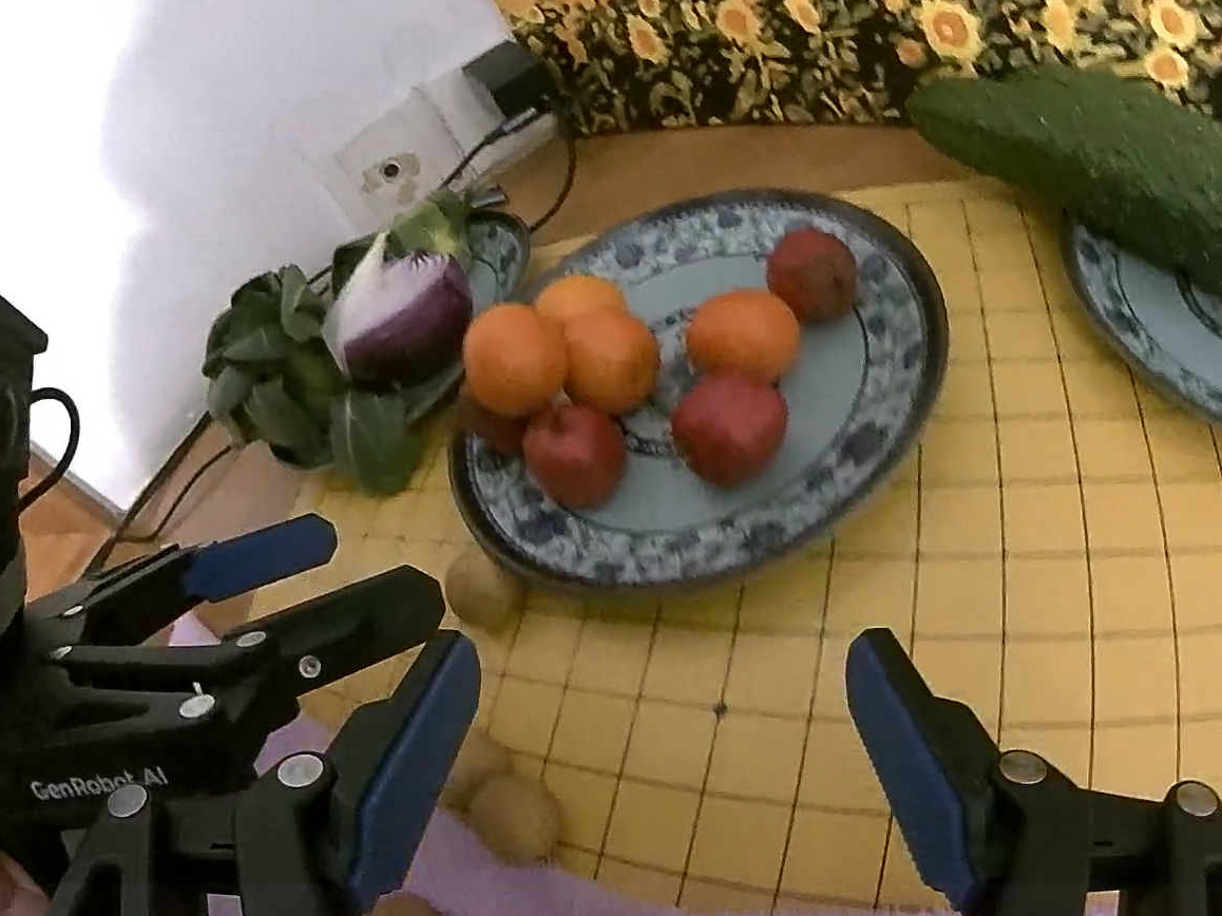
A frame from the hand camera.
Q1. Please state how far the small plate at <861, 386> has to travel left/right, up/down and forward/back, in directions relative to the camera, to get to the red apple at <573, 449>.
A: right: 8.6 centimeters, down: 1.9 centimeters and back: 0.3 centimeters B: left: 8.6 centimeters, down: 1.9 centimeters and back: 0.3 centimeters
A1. B: left: 8.6 centimeters, down: 1.9 centimeters and back: 0.3 centimeters

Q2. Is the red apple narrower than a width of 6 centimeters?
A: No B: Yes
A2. B: Yes

